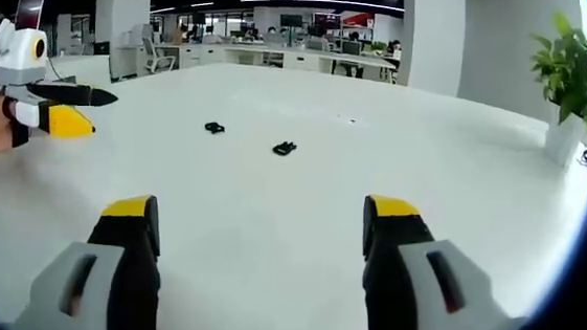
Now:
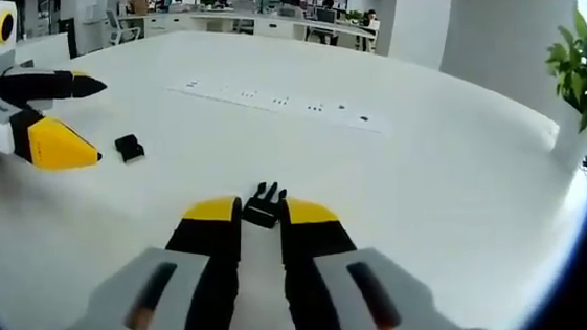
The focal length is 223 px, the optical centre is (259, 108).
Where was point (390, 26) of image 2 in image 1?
[409, 55]
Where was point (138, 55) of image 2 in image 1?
[192, 80]
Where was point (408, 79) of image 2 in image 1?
[405, 100]
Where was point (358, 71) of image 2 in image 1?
[362, 95]
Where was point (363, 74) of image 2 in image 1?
[366, 98]
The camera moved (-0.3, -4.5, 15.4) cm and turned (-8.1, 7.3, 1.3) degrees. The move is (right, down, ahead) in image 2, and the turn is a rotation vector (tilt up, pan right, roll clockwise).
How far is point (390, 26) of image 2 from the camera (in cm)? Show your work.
Same point in image 1: (409, 55)
Lens distortion: too large to triangulate
Depth ≈ 222.2 cm
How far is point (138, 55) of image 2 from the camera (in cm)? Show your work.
Same point in image 1: (192, 80)
Lens distortion: too large to triangulate
Depth ≈ 47.6 cm
